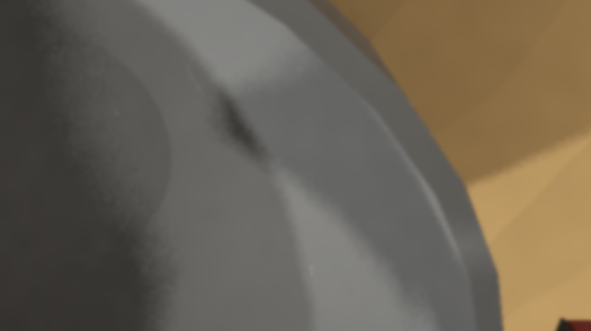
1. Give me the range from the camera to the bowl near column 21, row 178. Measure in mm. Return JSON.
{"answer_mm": 146}
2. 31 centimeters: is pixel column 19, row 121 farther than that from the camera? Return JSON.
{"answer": false}
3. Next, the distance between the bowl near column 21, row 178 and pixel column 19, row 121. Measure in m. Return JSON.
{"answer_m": 0.014}
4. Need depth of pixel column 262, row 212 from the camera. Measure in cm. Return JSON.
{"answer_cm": 14.4}
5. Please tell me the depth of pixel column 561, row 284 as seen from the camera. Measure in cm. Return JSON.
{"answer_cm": 17.9}
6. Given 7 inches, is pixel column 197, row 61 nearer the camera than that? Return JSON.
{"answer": true}
